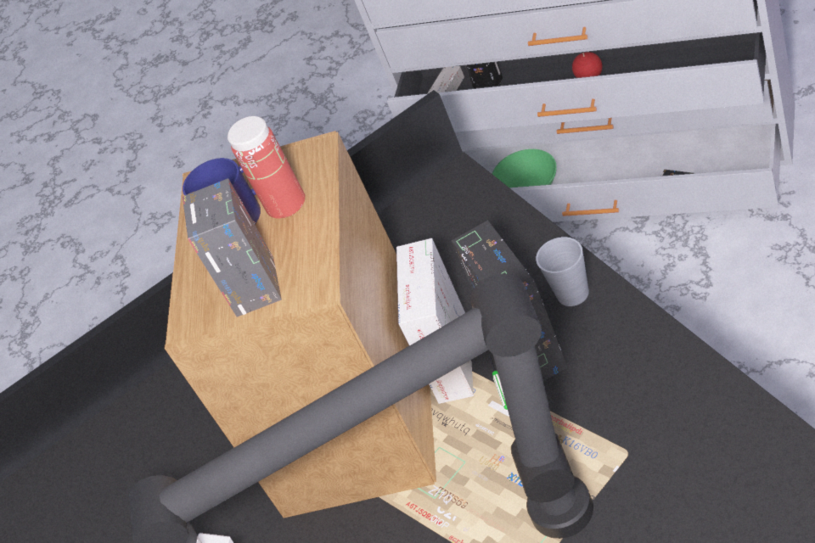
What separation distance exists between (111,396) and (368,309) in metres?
0.731

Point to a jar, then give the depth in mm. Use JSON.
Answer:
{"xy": [266, 167], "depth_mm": 1917}

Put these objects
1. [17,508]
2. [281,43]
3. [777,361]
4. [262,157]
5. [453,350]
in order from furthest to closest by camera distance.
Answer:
[281,43] > [777,361] > [17,508] > [262,157] > [453,350]

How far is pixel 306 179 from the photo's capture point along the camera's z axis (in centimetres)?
203.4

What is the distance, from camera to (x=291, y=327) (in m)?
1.871

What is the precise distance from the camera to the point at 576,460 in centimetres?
209.2

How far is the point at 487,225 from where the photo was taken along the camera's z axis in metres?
2.173

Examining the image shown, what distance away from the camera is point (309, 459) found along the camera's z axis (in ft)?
6.842

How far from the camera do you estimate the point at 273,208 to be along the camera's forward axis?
1.972 m

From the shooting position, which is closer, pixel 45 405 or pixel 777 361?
pixel 45 405

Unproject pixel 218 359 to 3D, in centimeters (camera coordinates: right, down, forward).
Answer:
(-25.7, 12.0, 191.2)

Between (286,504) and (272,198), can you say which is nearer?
(272,198)

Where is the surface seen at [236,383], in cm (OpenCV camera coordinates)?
(-23.8, 15.5, 195.0)

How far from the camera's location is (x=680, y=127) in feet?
10.424

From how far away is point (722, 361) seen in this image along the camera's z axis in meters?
2.129

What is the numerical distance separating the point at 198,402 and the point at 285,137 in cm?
157.0

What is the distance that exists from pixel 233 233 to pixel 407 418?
0.442m

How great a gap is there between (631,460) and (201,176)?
0.750 metres
